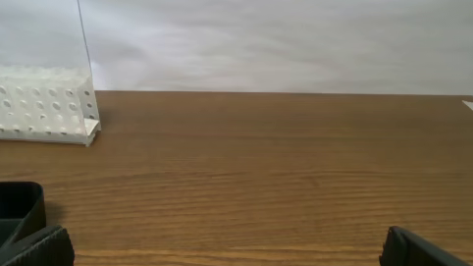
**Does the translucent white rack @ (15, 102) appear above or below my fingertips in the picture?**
Above

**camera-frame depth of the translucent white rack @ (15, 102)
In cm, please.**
43 cm

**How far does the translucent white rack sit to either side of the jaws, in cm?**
Left 29 cm

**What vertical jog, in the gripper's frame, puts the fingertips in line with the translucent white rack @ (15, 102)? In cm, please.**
Down 8 cm

